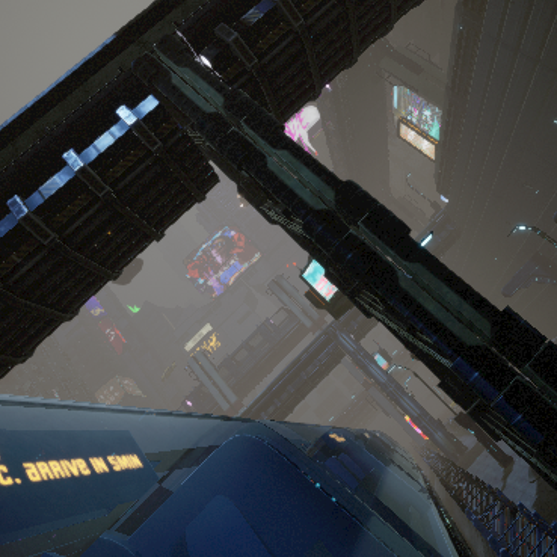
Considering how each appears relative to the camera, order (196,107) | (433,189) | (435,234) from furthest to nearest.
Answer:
(433,189)
(435,234)
(196,107)

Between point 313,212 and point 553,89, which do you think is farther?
point 553,89

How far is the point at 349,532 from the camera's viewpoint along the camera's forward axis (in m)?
4.69

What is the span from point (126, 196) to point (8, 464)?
345 inches

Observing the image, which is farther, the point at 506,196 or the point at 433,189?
the point at 433,189

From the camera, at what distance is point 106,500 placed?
1.92m

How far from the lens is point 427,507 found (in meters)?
12.0

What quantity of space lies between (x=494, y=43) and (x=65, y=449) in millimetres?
22965

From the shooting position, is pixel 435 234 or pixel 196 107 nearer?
pixel 196 107

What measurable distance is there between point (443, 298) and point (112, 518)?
9044 centimetres

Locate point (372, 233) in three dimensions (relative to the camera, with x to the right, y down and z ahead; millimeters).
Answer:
(1449, -752, 7415)

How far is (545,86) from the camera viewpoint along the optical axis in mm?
19190

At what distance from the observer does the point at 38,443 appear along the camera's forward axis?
5.56 ft

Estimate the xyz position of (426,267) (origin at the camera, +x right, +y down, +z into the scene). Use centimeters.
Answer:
(217, -21, 710)

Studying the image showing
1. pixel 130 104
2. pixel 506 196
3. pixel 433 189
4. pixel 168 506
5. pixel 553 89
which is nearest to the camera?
pixel 168 506

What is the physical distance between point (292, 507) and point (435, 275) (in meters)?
3.75

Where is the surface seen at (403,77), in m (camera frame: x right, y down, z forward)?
(8.97, -14.49, 32.57)

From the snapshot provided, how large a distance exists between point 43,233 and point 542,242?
29472 millimetres

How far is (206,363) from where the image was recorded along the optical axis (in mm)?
63745

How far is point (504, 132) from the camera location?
935 inches

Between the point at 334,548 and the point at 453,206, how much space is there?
34257 mm

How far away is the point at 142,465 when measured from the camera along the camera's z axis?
2182mm

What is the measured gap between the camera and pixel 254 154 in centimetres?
831
